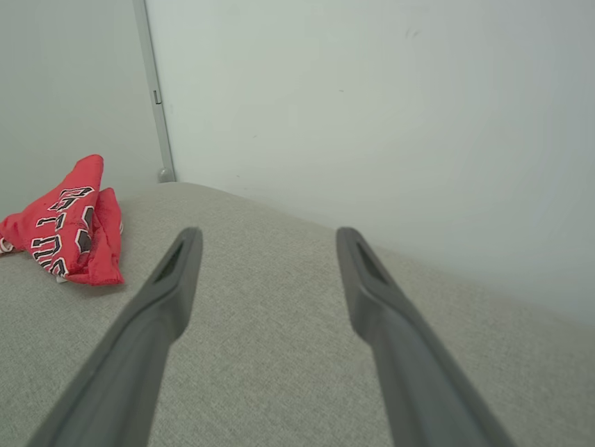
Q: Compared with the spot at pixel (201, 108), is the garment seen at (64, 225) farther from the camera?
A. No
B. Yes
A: A
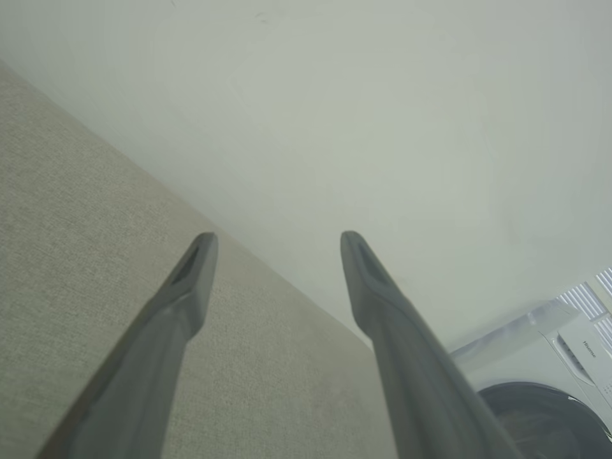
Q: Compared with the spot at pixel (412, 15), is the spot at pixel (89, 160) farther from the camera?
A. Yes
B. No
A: B
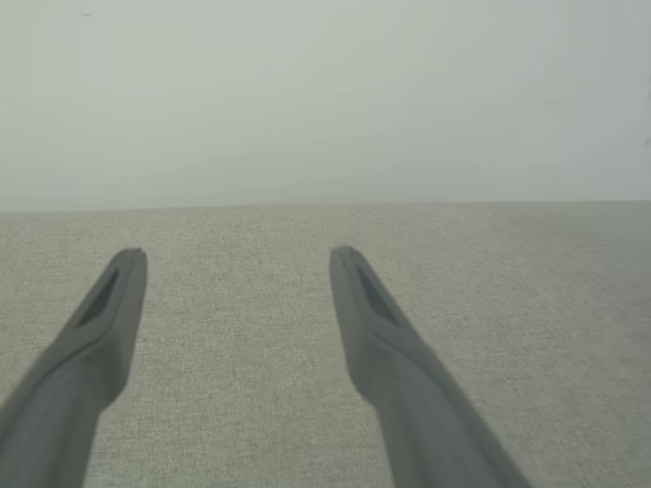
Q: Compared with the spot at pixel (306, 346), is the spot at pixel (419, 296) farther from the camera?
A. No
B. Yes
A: B
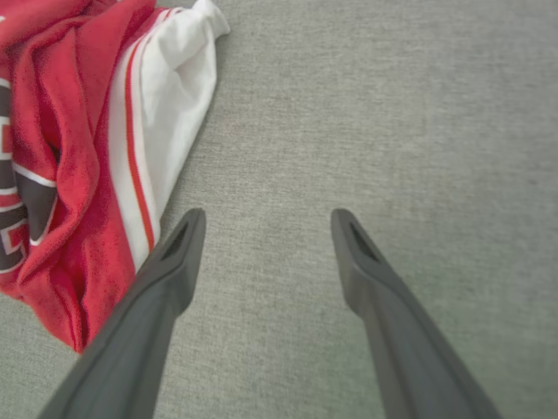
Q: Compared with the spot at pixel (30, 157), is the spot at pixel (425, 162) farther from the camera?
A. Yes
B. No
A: A
